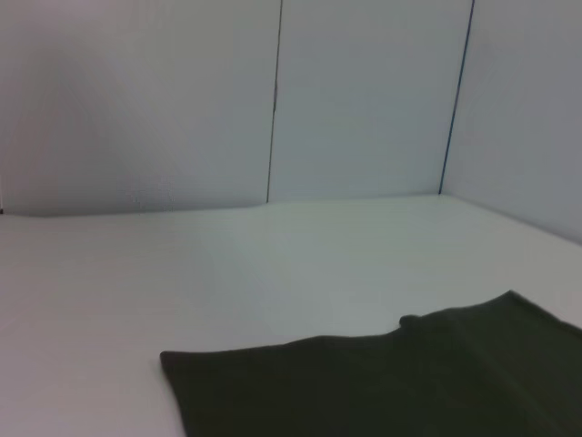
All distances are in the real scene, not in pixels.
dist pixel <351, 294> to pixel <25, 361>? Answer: Close to 32.8 cm.
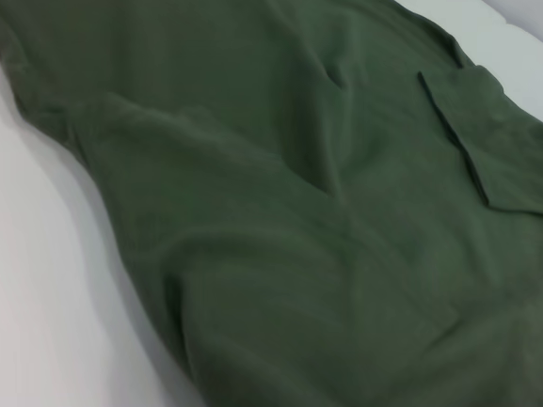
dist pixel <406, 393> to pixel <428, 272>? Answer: Close to 8.8 cm.
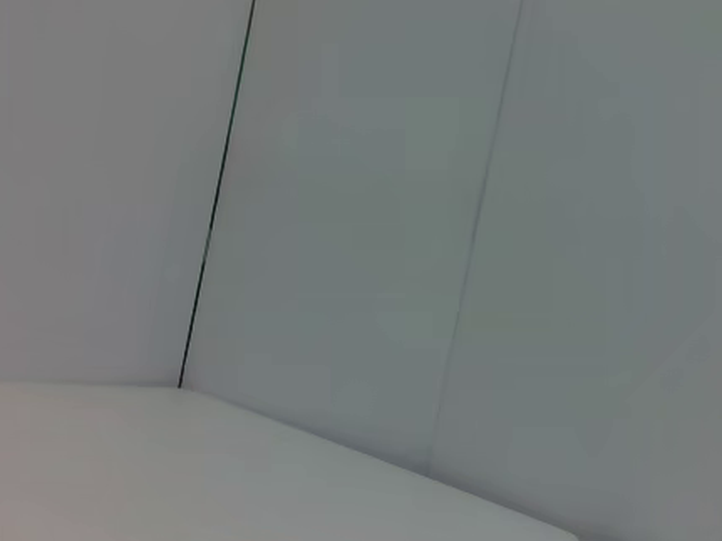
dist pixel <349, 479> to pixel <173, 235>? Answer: Close to 43.4 cm.
